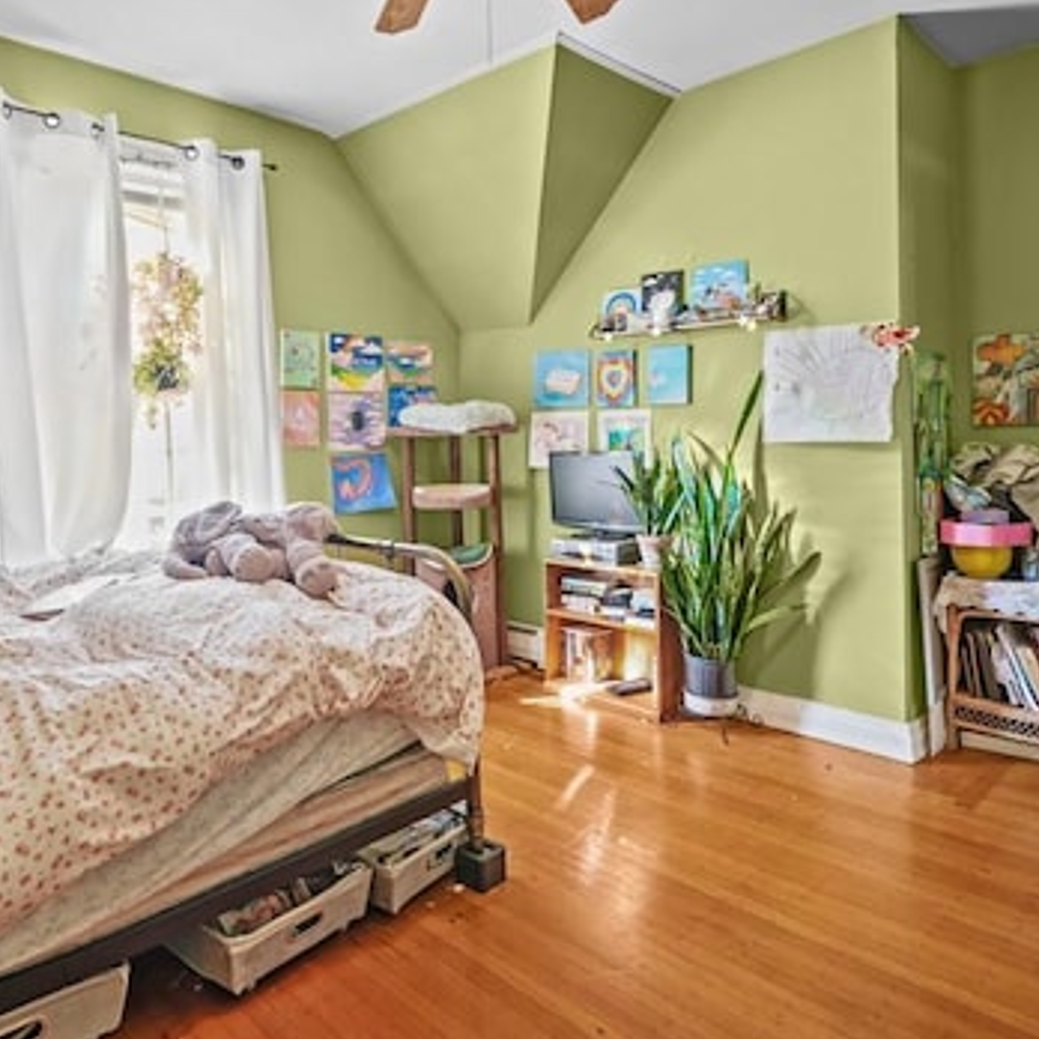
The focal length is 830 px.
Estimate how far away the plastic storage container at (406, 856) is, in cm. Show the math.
Edge pixels: (461, 811), (372, 907)
Real span: about 33.2 cm
Span in the image = sqrt((461 - 372)^2 + (907 - 811)^2) = 131 px
Distance = focal length * real span / span in the image = 830 * 33.2 / 131 = 210.4 cm
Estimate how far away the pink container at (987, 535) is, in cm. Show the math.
Edge pixels: (940, 532), (1033, 535)
Real span: about 33.1 cm
Span in the image = sqrt((1033 - 940)^2 + (535 - 532)^2) = 93 px
Distance = focal length * real span / span in the image = 830 * 33.1 / 93 = 295.4 cm
